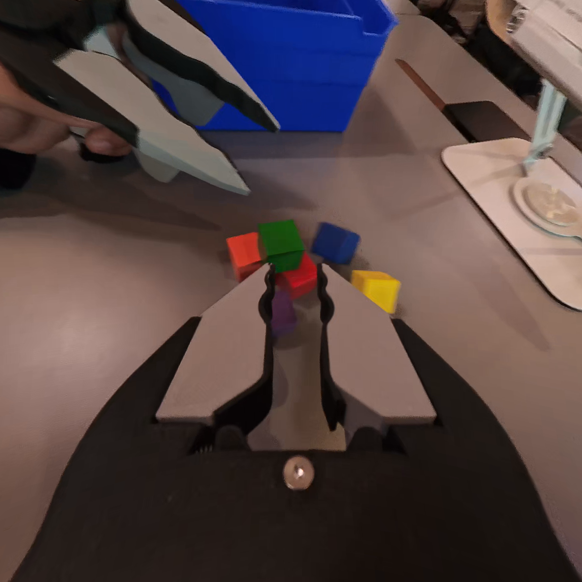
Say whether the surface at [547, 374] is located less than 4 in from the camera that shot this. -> no
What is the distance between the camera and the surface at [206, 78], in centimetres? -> From the lens, the surface at [206, 78] is about 17.2 cm away.
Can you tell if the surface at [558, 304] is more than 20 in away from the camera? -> no
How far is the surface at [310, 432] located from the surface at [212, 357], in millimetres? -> Taking depth into account, the surface at [310, 432] and the surface at [212, 357] are 119 mm apart.
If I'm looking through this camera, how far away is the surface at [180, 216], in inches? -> From where the picture was taken, the surface at [180, 216] is about 9.0 in away.
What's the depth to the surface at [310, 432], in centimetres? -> The surface at [310, 432] is at a depth of 16.8 cm.
